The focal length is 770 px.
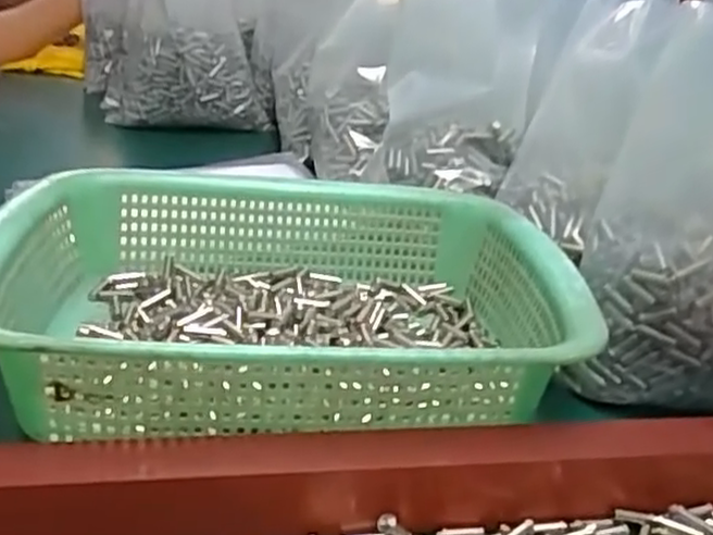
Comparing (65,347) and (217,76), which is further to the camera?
(217,76)

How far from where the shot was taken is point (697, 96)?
1.270ft

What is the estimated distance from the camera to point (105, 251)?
0.489m

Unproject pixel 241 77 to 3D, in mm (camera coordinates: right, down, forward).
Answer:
(-128, -213, 865)

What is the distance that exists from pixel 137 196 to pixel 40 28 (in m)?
0.783

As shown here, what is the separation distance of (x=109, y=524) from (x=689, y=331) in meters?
0.284

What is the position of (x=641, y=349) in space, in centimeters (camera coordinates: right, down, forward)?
(15.0, 4.3, 40.0)

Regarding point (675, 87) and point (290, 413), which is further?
point (675, 87)

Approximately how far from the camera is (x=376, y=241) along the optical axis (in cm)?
51.9

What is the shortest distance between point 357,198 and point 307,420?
0.204 meters

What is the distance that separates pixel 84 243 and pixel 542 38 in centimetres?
34.2

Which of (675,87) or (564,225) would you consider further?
(564,225)

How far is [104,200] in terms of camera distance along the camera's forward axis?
48.2 cm

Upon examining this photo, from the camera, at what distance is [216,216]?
1.650ft

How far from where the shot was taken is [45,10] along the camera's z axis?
1.129 meters

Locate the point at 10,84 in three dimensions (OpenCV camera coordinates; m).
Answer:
(-0.464, -0.246, 1.044)

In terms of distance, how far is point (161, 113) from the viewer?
33.50 inches

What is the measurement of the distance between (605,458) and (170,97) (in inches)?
25.68

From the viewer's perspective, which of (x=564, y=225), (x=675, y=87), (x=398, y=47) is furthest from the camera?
(x=398, y=47)

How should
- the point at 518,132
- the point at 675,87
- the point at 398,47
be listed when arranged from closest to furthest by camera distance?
the point at 675,87
the point at 518,132
the point at 398,47

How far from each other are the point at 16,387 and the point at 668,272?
306 millimetres

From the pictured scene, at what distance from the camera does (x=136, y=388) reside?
32.6 cm

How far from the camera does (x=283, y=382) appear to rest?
33.1 cm
